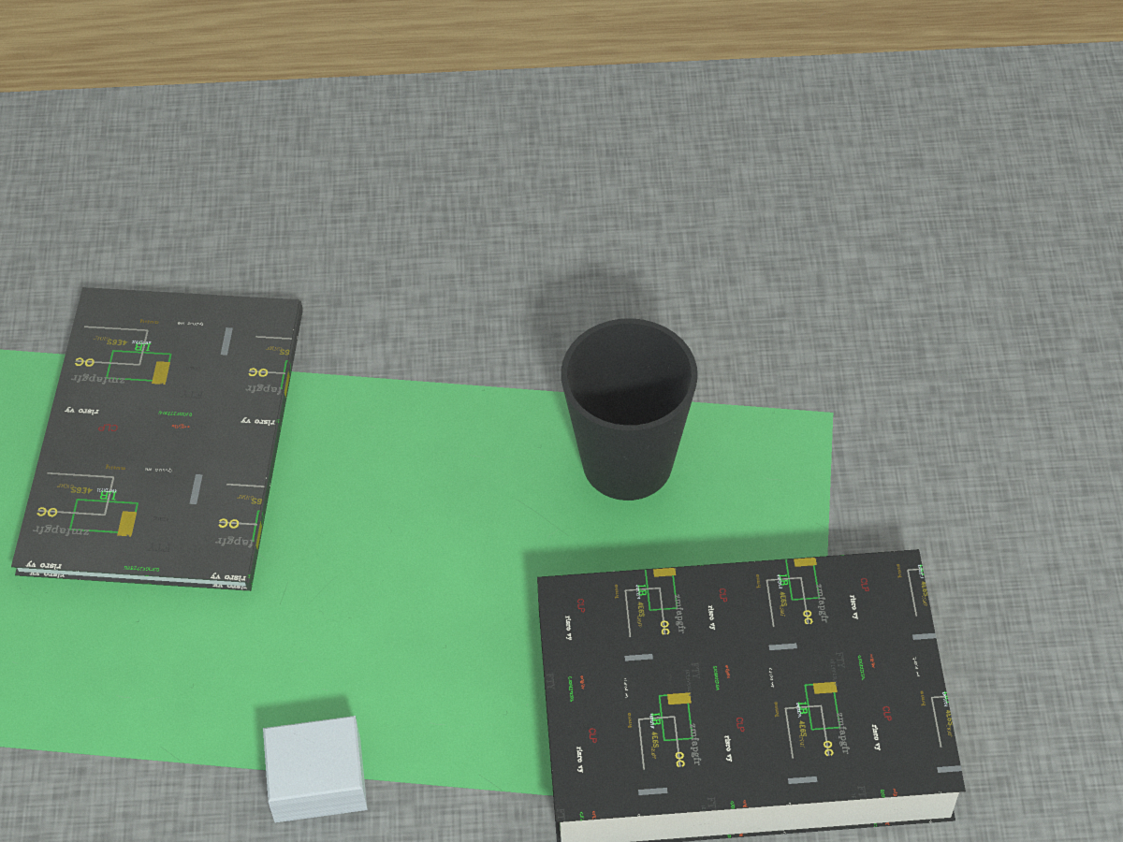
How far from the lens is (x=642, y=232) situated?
1.178m

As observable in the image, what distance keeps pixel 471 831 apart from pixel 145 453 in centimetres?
26.2

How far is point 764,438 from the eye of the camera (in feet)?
3.616

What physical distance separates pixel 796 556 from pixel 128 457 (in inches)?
13.32

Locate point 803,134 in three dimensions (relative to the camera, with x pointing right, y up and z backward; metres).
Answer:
(0.136, 0.161, -1.215)

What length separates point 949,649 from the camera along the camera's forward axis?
40.71 inches

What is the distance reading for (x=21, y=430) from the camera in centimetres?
111.1

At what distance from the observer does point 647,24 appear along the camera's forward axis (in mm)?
2482

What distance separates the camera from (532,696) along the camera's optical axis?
1.023 meters

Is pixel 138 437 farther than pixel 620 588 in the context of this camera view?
Yes

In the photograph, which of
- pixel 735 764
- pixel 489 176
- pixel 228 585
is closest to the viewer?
pixel 735 764

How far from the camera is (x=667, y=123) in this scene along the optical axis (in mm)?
1221

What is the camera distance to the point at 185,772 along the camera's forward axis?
100.5 cm

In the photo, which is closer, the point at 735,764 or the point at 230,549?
the point at 735,764

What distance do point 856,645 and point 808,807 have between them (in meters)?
0.081

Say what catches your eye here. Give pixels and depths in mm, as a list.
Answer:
- block [314, 769]: 976 mm
- cup [628, 392]: 1084 mm

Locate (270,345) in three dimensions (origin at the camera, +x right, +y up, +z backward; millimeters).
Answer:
(-151, 39, -1128)

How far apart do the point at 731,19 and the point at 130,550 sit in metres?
1.572
